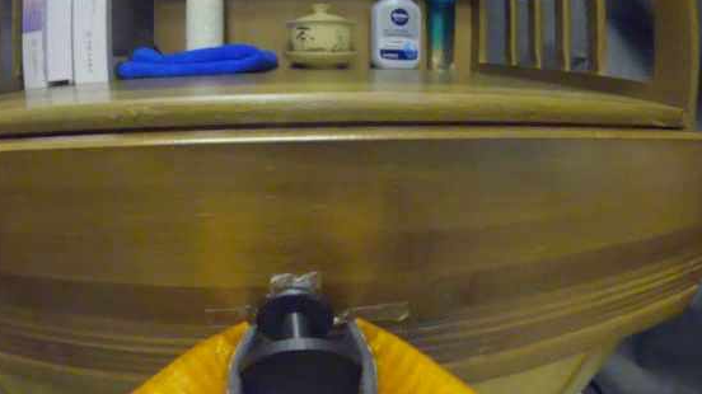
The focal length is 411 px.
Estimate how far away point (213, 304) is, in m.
0.147
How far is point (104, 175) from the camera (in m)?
0.127
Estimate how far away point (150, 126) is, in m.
0.131
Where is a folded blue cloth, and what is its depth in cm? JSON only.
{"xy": [197, 61], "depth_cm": 35.4}
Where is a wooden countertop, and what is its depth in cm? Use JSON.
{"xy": [271, 104], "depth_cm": 13.2}
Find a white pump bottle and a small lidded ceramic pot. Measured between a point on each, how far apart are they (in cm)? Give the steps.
White pump bottle: pixel (394, 24), depth ≈ 44.2 cm
Small lidded ceramic pot: pixel (321, 34), depth ≈ 41.0 cm
Offset in the image plane ≈ 9.2 cm
Depth offset = 44.2 − 41.0 = 3.2 cm
Straight-line distance = √(offset in the image plane² + depth offset²) = √(9.2² + 3.2²) = 9.7 cm
